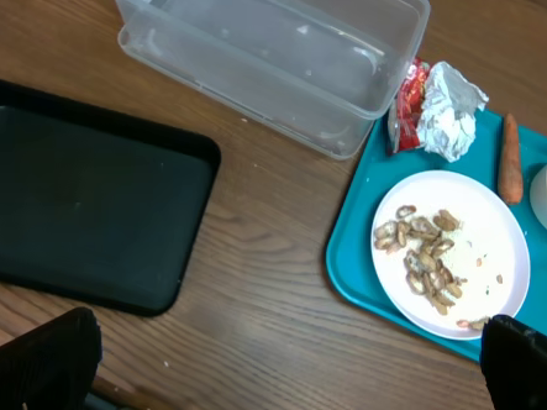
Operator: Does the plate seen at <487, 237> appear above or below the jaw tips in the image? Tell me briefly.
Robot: In the image, the plate seen at <487, 237> is above the jaw tips.
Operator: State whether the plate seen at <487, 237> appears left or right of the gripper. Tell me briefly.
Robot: Easy: right.
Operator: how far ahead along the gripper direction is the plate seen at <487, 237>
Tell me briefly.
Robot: 13 inches forward.
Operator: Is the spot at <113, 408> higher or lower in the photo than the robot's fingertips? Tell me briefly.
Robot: In the photo, the spot at <113, 408> appears lower than the robot's fingertips.
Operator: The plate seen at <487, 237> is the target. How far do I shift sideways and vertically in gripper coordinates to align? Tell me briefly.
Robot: The gripper should go 9 inches right and 7 inches down.
